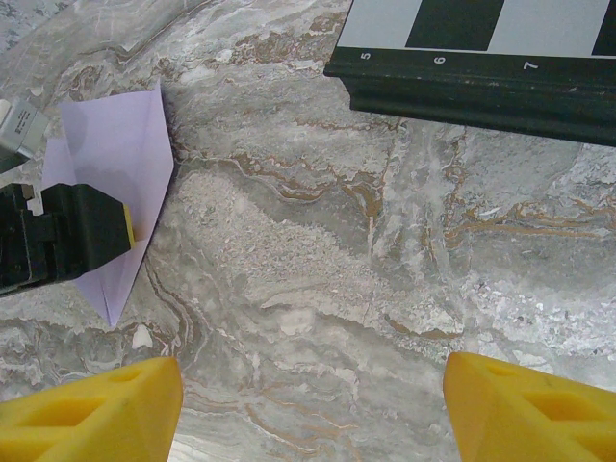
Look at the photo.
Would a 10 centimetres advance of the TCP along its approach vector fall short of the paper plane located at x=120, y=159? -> Yes
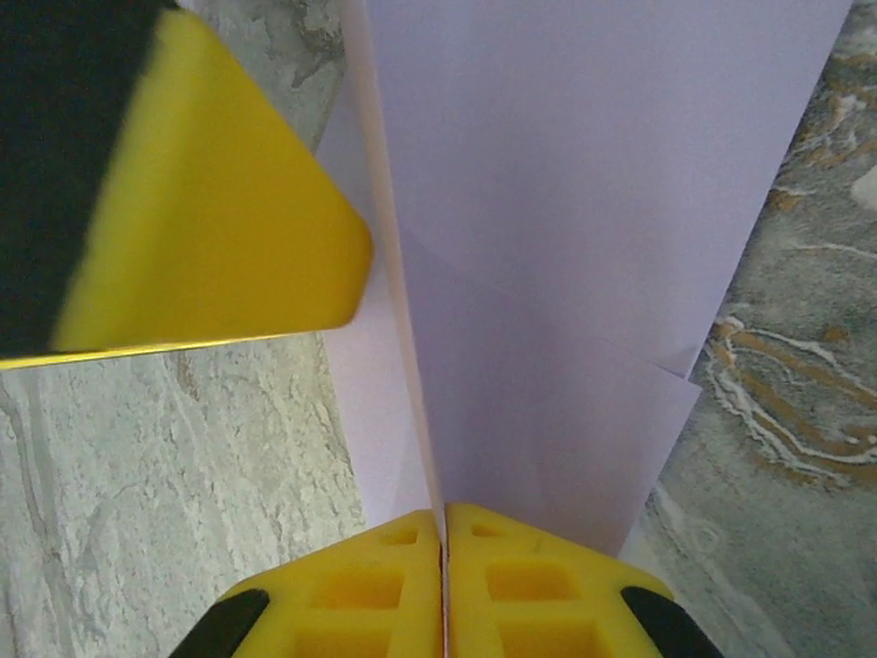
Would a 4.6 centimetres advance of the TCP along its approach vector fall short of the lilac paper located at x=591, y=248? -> No
